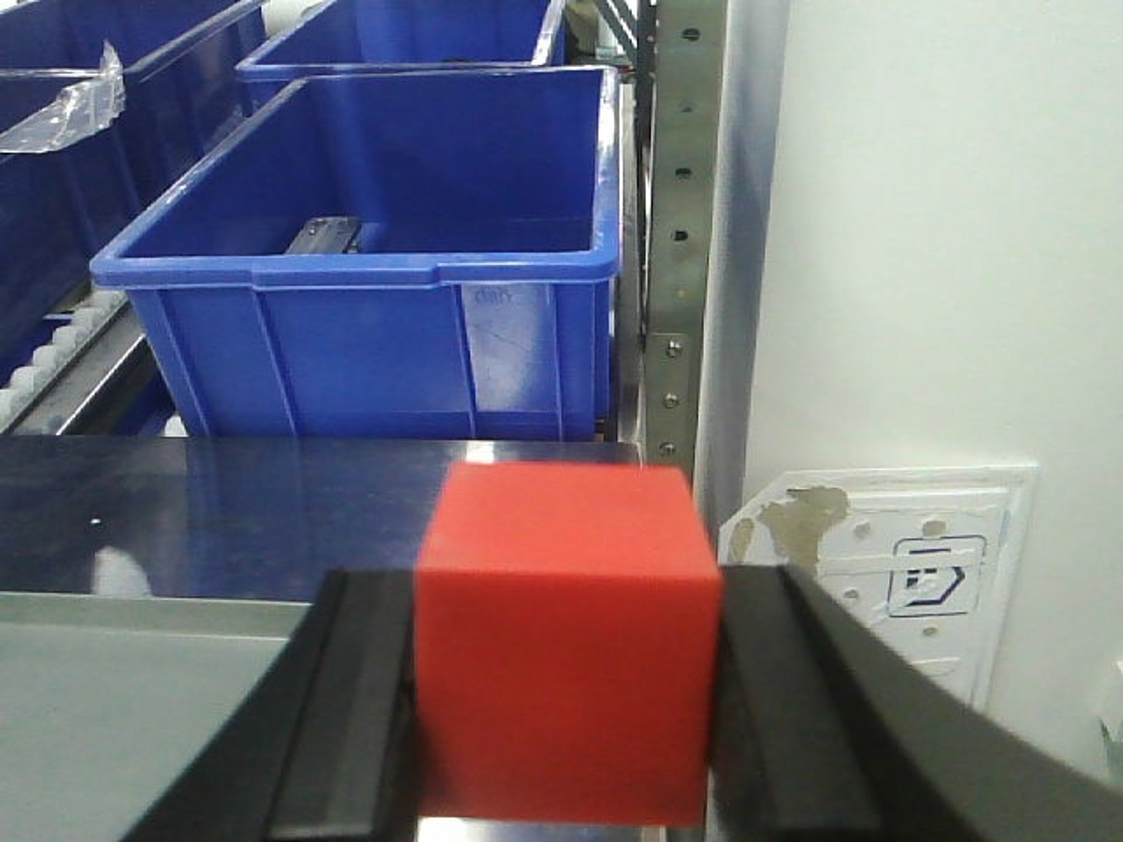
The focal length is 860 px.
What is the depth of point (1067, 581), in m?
0.897
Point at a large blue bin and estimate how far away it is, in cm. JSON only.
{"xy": [462, 328], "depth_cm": 57.5}
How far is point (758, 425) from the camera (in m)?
0.817
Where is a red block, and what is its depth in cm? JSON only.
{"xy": [571, 583], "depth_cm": 8.8}
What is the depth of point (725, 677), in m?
0.108
